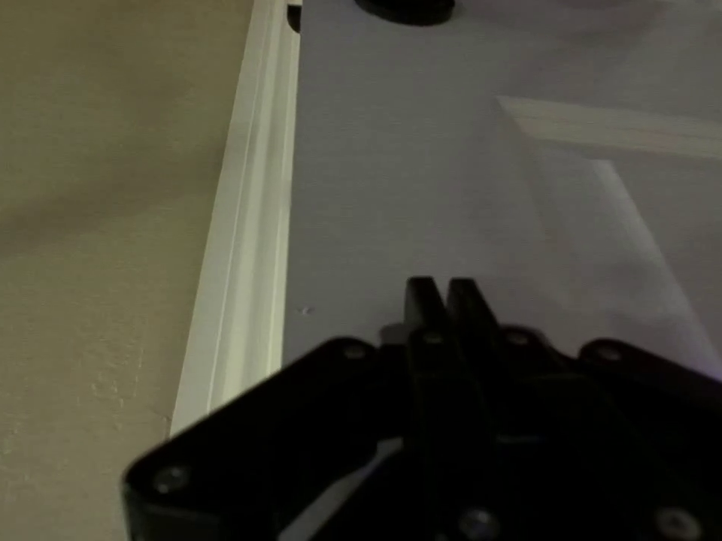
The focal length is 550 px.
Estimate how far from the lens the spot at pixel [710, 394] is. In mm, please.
108mm.
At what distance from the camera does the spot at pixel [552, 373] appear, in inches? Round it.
4in.
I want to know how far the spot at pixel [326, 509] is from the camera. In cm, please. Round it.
12cm.
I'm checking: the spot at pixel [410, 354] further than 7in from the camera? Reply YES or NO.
NO.
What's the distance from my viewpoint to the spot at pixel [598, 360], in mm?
121mm.
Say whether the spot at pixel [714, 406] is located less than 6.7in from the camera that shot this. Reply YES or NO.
YES.
